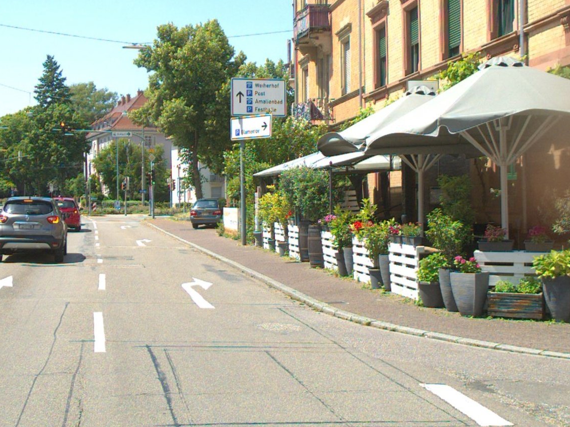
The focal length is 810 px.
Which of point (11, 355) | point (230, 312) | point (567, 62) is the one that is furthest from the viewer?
point (567, 62)

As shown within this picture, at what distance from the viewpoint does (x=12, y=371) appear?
7.12 meters

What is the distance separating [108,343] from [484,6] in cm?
1316

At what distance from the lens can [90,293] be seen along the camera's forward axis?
1324 cm

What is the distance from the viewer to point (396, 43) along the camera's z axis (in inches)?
945

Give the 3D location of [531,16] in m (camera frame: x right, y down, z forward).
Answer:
(4.85, -3.71, 16.38)

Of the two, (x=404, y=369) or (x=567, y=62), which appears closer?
(x=404, y=369)

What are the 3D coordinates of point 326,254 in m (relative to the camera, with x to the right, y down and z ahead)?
(0.90, 0.88, 18.22)

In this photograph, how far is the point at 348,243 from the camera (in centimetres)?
1664

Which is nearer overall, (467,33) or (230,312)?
(230,312)

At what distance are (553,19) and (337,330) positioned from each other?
828cm

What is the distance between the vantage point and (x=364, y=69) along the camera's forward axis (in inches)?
1056

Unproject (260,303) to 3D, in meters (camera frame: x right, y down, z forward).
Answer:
(-0.39, 1.34, 12.74)

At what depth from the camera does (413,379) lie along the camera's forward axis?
741 centimetres

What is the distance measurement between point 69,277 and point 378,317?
727 centimetres

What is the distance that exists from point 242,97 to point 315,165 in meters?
8.60

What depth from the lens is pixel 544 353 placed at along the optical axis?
8986 mm

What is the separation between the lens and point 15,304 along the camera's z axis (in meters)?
11.9

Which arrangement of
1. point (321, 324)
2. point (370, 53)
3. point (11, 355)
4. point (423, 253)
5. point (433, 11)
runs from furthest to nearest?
point (370, 53)
point (433, 11)
point (423, 253)
point (321, 324)
point (11, 355)

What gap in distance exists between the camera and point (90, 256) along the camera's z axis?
22293 millimetres

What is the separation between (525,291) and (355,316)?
89.5 inches

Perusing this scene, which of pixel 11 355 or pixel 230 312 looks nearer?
pixel 11 355

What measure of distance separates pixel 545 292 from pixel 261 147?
16.2m
